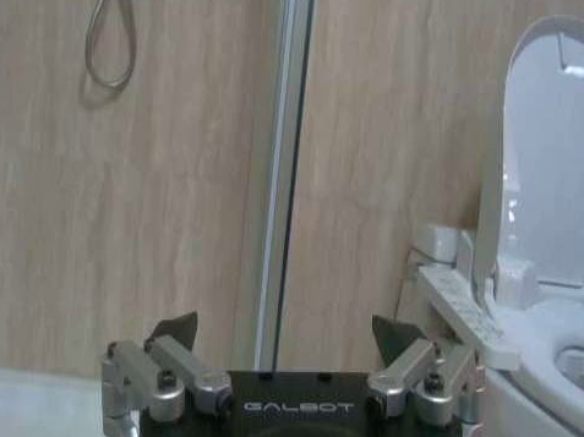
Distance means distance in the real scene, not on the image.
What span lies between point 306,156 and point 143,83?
1.500ft

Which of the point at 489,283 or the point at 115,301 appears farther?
the point at 115,301

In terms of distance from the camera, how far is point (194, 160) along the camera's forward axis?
41.33 inches

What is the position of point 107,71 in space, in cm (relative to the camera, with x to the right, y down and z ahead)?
(-48.2, -28.7, 99.8)

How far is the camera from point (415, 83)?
113.4 cm

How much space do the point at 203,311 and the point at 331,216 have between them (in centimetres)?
40.2

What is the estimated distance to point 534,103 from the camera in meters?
0.91

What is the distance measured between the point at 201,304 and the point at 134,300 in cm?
18.0

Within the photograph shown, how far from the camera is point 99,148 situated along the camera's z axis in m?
1.01

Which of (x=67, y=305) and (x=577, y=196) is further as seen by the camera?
(x=67, y=305)

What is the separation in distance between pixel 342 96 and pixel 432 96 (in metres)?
0.26

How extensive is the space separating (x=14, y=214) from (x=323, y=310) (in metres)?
0.84

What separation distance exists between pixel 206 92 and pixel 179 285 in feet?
1.30

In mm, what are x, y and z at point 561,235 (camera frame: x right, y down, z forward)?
(585, 27, 906)

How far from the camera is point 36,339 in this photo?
1.02 meters

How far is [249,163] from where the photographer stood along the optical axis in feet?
3.40

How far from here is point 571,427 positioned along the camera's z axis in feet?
2.13

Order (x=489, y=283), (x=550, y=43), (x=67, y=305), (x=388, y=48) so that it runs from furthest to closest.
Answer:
1. (x=388, y=48)
2. (x=67, y=305)
3. (x=550, y=43)
4. (x=489, y=283)

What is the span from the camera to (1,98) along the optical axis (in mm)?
958

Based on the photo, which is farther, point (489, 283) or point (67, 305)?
point (67, 305)

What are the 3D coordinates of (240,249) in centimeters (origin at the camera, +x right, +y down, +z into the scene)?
(-14.2, 6.2, 109.5)

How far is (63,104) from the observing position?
985mm

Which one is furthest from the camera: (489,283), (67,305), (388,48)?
(388,48)
